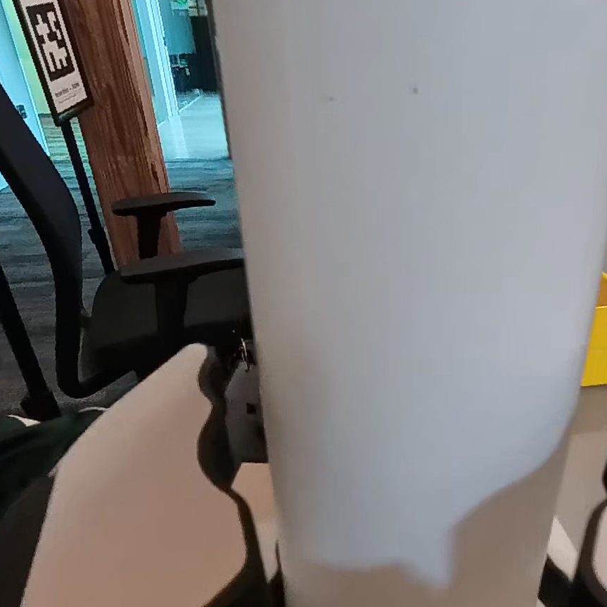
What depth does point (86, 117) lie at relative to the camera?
6.047 ft

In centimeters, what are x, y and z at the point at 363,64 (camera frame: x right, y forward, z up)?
(0.9, 8.0, 3.1)

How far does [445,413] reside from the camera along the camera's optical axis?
0.313ft

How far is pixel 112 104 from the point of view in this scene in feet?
5.998

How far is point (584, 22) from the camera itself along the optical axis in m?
0.076

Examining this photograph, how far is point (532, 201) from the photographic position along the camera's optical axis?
0.083 meters

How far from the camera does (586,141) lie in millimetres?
83

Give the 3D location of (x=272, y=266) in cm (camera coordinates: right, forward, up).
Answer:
(-0.4, 10.1, 0.5)

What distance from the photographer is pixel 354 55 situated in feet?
0.262

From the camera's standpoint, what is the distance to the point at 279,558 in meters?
0.141

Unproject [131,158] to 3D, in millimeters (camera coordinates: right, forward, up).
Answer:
(-469, 1881, 403)

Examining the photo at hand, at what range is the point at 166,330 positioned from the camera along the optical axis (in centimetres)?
114.9
